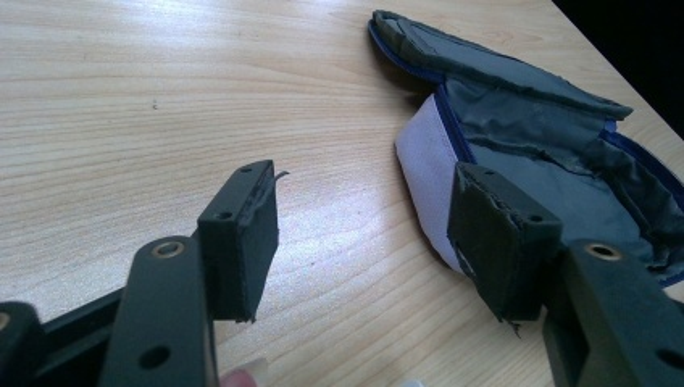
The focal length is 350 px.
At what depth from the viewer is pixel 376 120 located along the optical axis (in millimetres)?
225

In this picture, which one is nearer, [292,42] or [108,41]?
[108,41]

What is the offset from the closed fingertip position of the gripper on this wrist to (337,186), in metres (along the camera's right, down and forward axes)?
(-0.007, 0.001, 0.076)

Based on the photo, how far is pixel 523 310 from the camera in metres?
0.079

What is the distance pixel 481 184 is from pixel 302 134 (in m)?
0.120

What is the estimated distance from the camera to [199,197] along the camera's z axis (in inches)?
5.89

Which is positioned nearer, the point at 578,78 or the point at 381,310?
the point at 381,310

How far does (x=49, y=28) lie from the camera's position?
0.528 ft

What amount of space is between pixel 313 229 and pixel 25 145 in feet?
0.384

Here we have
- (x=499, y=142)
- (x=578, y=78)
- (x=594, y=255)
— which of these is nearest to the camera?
(x=594, y=255)

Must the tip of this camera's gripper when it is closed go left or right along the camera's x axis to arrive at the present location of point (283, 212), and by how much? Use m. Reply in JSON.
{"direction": "left", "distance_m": 0.032}

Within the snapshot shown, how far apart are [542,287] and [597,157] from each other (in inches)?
10.71

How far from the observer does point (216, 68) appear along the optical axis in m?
0.191

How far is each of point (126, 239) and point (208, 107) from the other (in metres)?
0.077

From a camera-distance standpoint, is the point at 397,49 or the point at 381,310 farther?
the point at 397,49

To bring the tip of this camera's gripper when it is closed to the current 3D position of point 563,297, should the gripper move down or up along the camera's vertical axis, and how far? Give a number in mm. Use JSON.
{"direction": "down", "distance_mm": 26}

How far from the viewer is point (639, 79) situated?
53.9 cm

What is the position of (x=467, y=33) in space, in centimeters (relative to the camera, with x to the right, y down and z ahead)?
(12.7, -16.3, 35.4)

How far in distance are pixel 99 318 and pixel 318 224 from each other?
4.24 inches

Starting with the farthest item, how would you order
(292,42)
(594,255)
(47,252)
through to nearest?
1. (292,42)
2. (47,252)
3. (594,255)

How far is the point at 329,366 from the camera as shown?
13.6 cm

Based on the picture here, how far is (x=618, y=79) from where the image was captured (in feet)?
1.627

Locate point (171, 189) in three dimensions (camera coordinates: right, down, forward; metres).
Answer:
(-0.071, -0.002, 0.146)

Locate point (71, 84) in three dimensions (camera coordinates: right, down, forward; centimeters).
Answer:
(-11.8, -4.8, 15.1)

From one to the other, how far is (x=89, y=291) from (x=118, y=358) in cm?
8.8

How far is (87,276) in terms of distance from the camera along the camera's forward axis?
0.119 m

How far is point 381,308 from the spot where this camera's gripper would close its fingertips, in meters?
0.077
